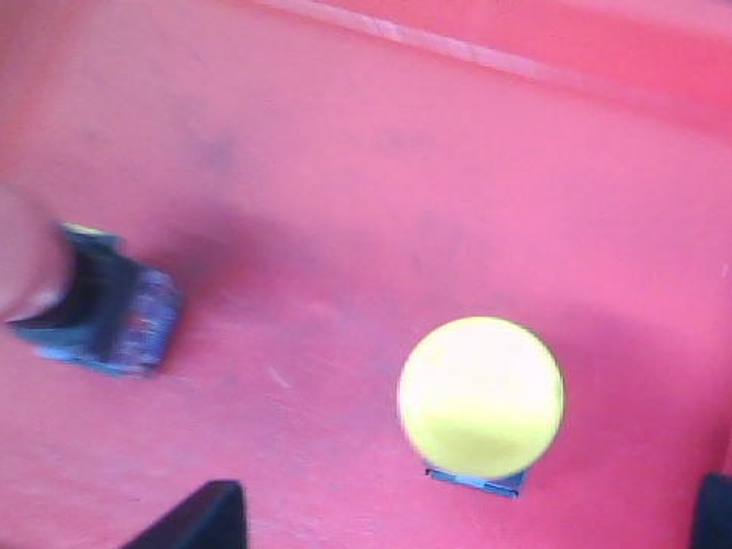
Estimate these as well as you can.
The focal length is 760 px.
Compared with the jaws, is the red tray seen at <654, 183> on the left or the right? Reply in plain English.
To grasp the red tray seen at <654, 183>, the jaws have to slide right.

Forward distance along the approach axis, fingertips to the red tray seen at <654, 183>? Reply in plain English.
Moving straight along its axis, the tool tip reaches the level of the red tray seen at <654, 183> after 175 millimetres.

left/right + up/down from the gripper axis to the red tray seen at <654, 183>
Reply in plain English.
The sideways and vertical offset from the gripper's axis to the red tray seen at <654, 183> is 68 millimetres right and 27 millimetres up.

